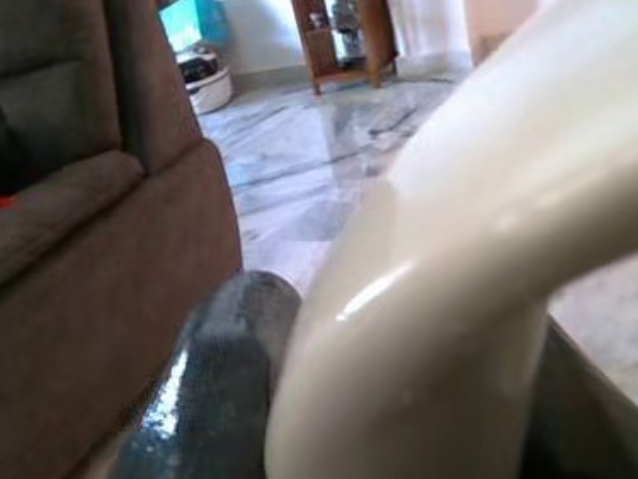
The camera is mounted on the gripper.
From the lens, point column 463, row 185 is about 6.8 centimetres away.
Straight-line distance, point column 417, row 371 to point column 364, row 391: 0.6 centimetres.
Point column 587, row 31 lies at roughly 7.3 centimetres from the camera.
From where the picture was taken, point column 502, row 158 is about 6.7 centimetres away.
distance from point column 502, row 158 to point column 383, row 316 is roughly 1.9 centimetres
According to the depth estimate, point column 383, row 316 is 6.8 centimetres from the camera.
